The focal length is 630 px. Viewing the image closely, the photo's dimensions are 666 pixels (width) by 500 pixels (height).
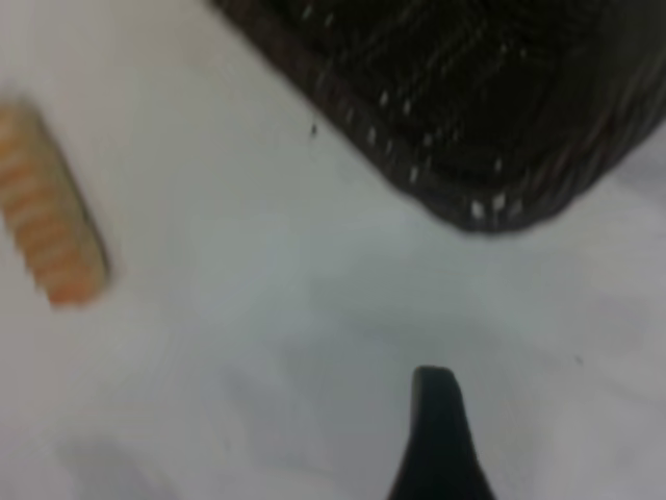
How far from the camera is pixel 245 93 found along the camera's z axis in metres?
0.352

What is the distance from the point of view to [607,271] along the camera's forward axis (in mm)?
279

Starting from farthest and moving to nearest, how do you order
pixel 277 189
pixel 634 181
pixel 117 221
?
pixel 117 221 > pixel 277 189 > pixel 634 181

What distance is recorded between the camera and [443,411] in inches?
4.11

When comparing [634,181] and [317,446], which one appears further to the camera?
[317,446]

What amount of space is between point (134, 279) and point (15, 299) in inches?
6.21

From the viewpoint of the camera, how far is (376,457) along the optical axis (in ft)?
1.274

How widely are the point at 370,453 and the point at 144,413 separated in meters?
0.207

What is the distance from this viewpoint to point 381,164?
0.213 meters

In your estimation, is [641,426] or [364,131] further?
[641,426]

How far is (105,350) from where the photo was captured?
1.654 feet

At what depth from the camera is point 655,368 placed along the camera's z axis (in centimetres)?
28.1

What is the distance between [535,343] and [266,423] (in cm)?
20.0

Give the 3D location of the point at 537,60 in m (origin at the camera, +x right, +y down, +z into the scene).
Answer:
(0.084, -0.078, 0.255)

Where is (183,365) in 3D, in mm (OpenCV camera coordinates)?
(-103, 79, 457)

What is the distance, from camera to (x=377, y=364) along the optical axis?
14.31 inches

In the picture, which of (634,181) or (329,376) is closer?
(634,181)

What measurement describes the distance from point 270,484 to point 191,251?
175 mm

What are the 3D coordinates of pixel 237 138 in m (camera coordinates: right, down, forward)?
(-0.051, -0.067, 0.364)

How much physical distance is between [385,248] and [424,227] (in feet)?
0.086

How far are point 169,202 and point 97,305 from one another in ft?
0.428

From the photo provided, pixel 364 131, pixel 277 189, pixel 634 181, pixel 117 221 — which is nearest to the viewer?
pixel 364 131

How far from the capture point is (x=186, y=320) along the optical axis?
0.440m
